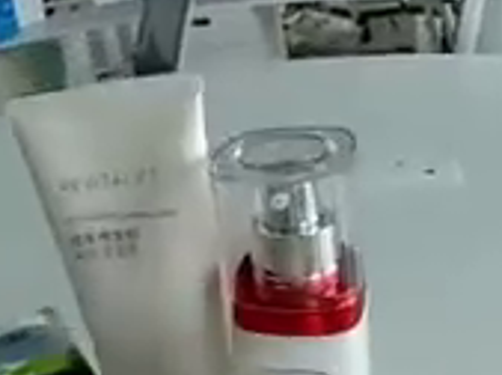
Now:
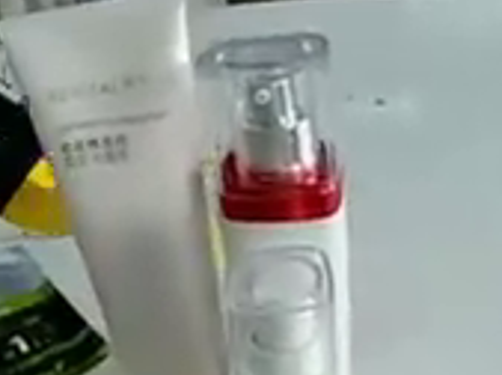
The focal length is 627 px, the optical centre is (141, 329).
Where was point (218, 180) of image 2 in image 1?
[232, 285]
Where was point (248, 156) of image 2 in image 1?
[264, 261]
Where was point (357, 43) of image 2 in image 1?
[410, 107]
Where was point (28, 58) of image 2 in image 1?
[41, 144]
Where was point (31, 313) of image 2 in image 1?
out of view
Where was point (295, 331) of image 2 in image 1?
out of view
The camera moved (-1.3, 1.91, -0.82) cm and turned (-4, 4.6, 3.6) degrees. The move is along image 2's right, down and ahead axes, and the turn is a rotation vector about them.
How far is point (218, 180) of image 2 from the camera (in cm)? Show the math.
In image 1: (232, 285)
Lens distortion: small
Without the rotation = (232, 285) rotated by (4, -4.6, -3.6) degrees = (177, 237)
Shift in y = 237 − 180 = 57 px
Pixels from centre = 237 − 329 = -92 px
Depth = (focal length × move down − pixels from centre × move ahead) ÷ shift = (627 × 1.91 − (-92) × (-0.82)) ÷ 57 = (1197.57 − 75.44) ÷ 57 = 1122.13 ÷ 57 = 19.7 cm
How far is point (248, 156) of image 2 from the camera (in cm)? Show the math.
In image 1: (264, 261)
Lens distortion: too large to triangulate
Depth by eye ≈ 18.0 cm
